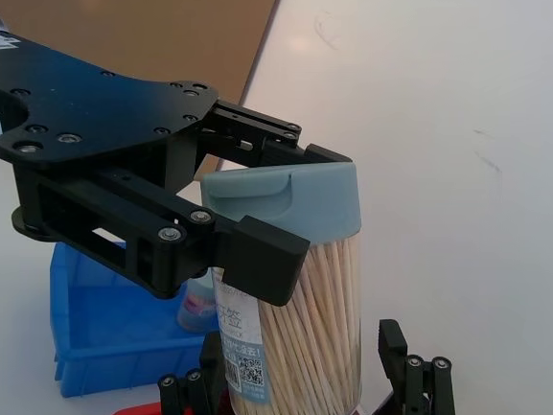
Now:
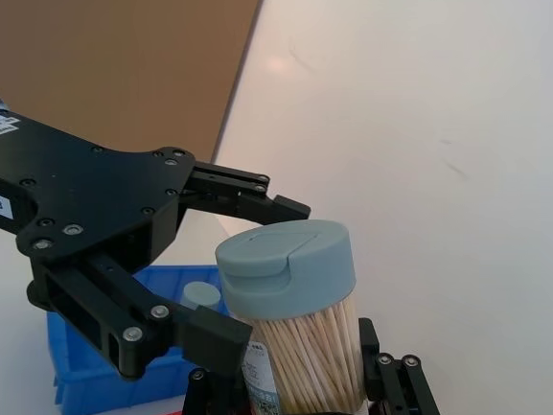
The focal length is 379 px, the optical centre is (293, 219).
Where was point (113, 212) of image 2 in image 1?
moved
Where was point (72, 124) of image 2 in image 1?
hidden
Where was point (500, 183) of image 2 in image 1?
[538, 177]
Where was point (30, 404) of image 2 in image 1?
[29, 379]
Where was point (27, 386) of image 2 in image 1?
[27, 360]
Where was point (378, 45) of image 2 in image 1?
[410, 24]
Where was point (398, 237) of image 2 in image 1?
[419, 229]
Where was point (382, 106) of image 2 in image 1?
[412, 90]
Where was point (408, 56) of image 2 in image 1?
[444, 36]
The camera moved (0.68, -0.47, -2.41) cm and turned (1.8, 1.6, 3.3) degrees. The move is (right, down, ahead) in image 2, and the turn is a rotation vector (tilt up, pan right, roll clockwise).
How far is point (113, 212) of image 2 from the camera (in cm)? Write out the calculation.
Match in image 1: it moved, so can't triangulate
Estimated depth ≈ 12.9 cm
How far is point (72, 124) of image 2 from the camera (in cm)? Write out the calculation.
Match in image 1: hidden, so can't triangulate
Estimated depth ≈ 71.0 cm
